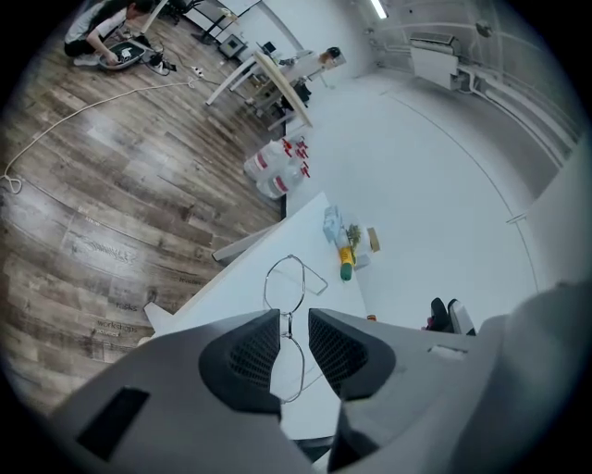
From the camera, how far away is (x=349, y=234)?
424mm

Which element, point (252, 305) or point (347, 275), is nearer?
point (252, 305)

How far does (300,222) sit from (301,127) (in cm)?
170.8

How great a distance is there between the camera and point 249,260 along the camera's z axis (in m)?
0.14

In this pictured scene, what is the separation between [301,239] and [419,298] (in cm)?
103.3

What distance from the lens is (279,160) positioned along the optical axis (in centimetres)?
125.9

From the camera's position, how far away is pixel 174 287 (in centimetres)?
58.9

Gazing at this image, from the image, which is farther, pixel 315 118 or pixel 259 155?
pixel 315 118

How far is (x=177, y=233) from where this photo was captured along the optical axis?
26.51 inches

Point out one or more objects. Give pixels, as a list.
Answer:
- glasses (287,323)

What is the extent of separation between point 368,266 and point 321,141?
75.44 inches

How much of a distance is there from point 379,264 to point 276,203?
1.28 m

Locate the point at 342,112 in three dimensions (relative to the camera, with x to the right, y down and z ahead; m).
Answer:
(0.850, -2.222, 1.889)

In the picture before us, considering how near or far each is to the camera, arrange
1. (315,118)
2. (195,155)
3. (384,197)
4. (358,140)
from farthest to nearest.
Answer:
1. (315,118)
2. (358,140)
3. (384,197)
4. (195,155)

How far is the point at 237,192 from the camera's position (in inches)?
45.87

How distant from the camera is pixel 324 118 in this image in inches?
82.84

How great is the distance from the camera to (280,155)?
3.971 feet

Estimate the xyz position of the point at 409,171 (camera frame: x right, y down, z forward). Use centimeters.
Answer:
(107.4, -62.6, 101.5)
